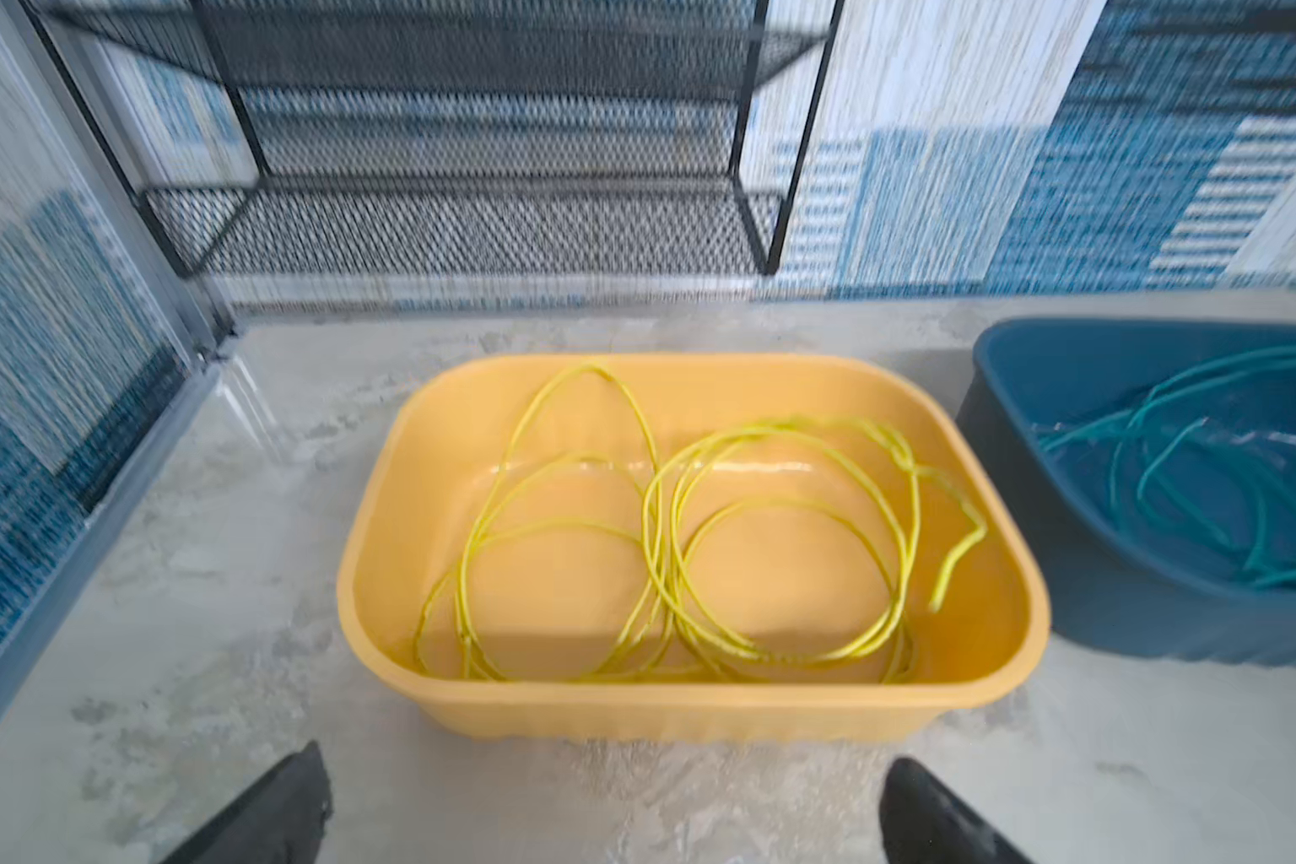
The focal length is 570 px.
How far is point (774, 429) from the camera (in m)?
0.298
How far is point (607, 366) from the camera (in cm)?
28.6
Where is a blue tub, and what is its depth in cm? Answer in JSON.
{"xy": [1149, 596], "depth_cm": 21.3}
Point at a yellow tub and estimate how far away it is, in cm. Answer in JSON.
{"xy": [783, 572], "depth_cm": 27.2}
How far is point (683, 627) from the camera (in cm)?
24.6
